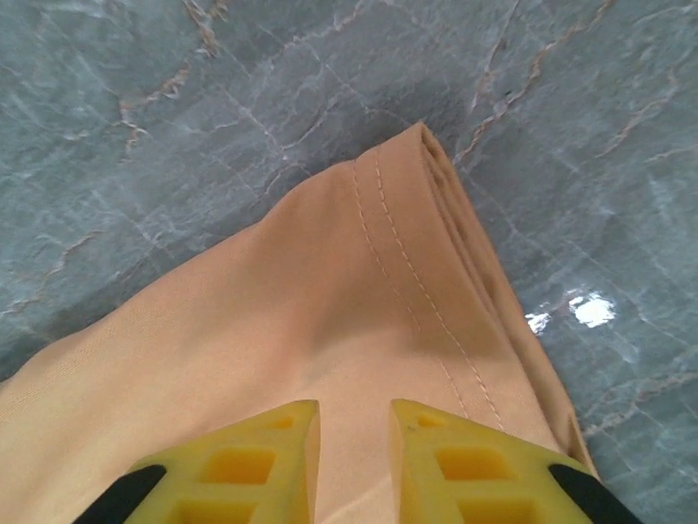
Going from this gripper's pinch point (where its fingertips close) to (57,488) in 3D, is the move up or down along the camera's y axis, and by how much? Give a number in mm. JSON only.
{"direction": "down", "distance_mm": 42}

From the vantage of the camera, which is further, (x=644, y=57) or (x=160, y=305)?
(x=160, y=305)

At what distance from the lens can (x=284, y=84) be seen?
0.105 m

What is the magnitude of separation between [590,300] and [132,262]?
128 mm

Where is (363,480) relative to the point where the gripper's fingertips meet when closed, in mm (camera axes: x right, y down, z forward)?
(3, 33, 36)

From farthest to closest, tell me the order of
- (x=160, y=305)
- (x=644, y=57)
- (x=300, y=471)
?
(x=160, y=305) > (x=644, y=57) > (x=300, y=471)

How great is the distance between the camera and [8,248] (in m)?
0.125

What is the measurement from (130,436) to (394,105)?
0.412ft

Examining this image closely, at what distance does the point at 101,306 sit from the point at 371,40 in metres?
0.107

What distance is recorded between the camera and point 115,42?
4.16 inches

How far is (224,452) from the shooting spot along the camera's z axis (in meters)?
0.070

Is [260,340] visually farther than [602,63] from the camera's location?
Yes

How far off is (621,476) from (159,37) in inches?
6.99

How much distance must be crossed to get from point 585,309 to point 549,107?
0.176 feet

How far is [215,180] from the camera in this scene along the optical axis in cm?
11.3

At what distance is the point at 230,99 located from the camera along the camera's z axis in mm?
107

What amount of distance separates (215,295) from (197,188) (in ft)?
0.096

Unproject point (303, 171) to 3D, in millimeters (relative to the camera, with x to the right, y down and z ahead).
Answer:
(-13, -22, 110)

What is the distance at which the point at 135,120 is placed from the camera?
0.111 meters

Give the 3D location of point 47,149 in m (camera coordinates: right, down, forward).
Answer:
(-0.084, -0.030, 0.115)

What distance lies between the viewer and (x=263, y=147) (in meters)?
0.110

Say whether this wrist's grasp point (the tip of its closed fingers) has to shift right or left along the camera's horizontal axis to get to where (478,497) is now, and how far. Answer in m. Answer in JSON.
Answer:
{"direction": "right", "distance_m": 0.017}

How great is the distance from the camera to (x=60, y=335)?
0.433ft

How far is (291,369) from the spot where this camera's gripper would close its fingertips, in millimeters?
33

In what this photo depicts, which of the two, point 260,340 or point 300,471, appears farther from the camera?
point 260,340

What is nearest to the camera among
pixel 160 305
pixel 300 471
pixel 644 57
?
pixel 300 471

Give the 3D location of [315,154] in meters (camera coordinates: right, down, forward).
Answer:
(-0.010, -0.027, 0.109)
